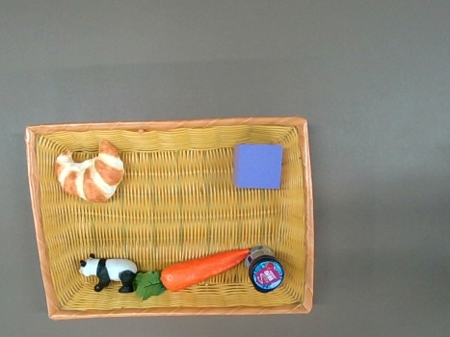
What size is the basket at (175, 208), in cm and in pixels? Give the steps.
Actual span ≈ 39.7 cm
Edge pixels: (35, 222), (312, 214)
Span in pixels = √((312 − 35)² + (222 − 214)²) = 277 px
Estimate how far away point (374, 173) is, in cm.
58.7
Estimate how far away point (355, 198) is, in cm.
59.2
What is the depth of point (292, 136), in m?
0.532
